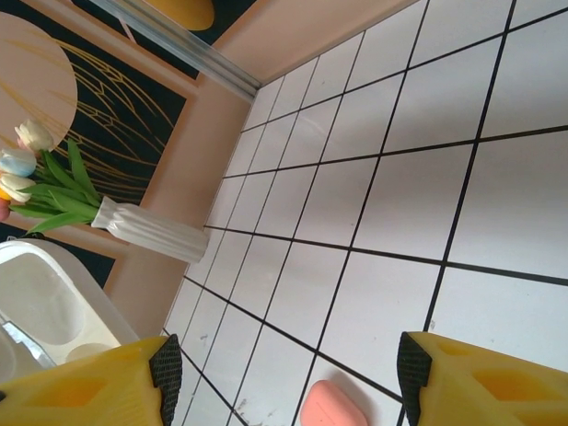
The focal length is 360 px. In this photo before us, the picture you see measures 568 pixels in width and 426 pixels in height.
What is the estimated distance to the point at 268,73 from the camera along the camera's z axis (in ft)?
2.478

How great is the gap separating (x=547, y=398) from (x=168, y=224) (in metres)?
0.592

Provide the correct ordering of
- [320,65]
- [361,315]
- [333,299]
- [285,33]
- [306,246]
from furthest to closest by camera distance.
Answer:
[285,33] > [320,65] > [306,246] > [333,299] > [361,315]

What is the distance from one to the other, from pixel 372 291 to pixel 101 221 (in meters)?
0.435

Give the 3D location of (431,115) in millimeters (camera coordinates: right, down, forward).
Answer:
(134, -89, 332)

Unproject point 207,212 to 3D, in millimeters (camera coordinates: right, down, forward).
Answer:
(-150, -2, 711)

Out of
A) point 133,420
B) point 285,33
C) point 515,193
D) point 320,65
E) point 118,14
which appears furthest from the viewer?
point 118,14

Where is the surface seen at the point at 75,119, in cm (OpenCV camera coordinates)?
(-37.3, -16.8, 64.5)

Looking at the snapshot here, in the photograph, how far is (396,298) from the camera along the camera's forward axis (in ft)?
0.932

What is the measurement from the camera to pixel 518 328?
20.9 cm

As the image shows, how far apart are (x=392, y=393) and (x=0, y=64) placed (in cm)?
73.5

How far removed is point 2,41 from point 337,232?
2.074 feet

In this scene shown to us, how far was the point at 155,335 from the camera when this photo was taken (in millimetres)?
713

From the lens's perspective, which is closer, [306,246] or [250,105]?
[306,246]

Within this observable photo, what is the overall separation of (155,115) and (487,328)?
2.223 ft

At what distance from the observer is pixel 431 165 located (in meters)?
0.309

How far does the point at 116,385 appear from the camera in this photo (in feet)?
0.213

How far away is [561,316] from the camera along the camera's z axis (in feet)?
0.642

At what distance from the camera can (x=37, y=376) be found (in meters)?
0.069

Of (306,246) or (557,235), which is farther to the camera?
(306,246)

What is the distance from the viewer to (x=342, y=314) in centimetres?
32.2

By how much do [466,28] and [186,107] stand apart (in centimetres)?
55.4

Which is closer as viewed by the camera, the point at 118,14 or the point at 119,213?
the point at 119,213
